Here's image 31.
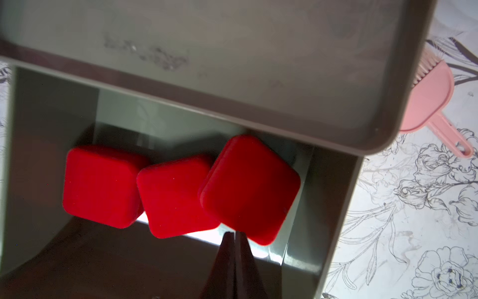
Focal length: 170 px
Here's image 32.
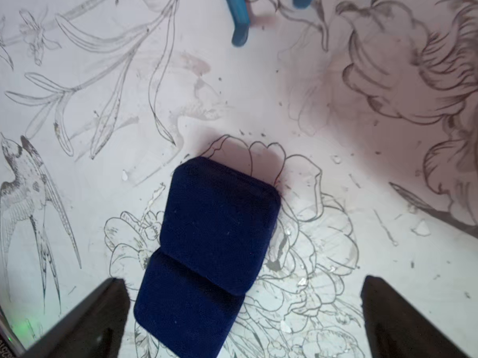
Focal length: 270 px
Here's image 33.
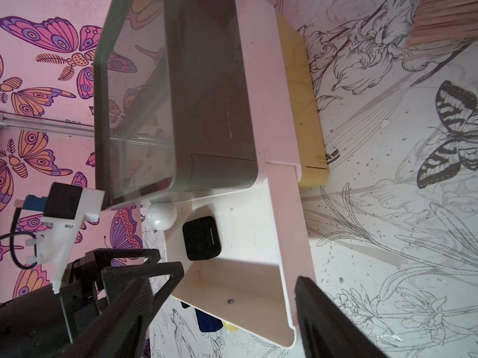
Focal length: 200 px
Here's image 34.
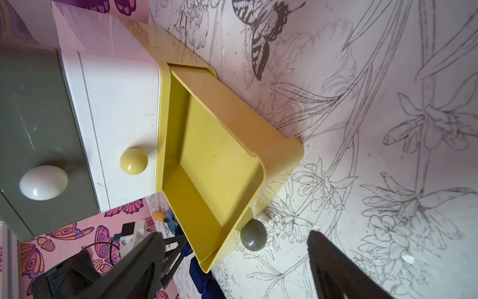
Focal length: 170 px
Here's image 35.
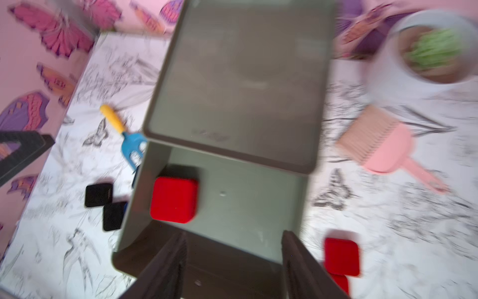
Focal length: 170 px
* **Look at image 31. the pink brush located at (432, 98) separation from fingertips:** 14.4 in
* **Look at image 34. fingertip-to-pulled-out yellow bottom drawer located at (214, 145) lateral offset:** left: 1.2 in
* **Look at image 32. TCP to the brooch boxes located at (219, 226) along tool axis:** 1.6 in
